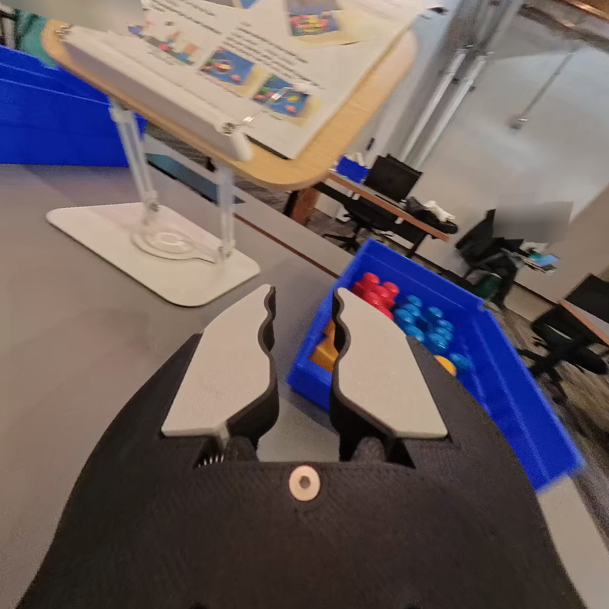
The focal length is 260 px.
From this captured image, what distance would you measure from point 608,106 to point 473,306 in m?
4.780

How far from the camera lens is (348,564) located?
0.134 ft

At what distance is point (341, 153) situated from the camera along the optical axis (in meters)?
0.226

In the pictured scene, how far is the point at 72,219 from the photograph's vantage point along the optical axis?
0.312 m

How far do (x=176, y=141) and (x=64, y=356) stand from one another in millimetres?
4633

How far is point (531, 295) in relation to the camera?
4256 millimetres

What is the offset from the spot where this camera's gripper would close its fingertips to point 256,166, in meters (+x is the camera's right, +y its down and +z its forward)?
(-0.042, -0.112, 0.076)

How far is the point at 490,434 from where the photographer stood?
63 millimetres

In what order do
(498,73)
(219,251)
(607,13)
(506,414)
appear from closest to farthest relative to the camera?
(506,414) → (219,251) → (607,13) → (498,73)

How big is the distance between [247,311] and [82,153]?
532 mm

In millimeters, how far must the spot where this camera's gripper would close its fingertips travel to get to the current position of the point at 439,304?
365

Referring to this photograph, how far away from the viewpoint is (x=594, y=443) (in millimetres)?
2018

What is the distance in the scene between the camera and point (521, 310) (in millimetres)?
4287

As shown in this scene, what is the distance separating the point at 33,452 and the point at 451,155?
4762mm

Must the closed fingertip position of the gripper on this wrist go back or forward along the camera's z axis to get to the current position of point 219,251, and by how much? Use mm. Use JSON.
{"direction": "forward", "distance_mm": 212}

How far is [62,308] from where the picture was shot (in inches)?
8.79

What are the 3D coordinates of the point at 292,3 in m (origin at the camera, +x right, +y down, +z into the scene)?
(-0.013, -0.312, 0.264)

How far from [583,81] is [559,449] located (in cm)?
495.0

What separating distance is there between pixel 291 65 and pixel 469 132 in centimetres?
453.0

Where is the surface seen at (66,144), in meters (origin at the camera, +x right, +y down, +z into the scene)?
(-0.369, -0.249, 0.396)

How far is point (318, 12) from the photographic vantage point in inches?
10.28

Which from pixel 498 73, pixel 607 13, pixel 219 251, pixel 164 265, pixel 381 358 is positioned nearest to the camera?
pixel 381 358

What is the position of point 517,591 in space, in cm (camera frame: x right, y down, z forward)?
(3.2, 4.3, 3.9)

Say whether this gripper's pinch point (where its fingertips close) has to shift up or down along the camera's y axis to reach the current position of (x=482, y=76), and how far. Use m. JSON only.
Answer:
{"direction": "up", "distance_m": 2.898}

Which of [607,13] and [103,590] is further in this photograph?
[607,13]

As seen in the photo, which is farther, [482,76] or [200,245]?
[482,76]

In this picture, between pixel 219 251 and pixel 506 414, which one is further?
pixel 219 251
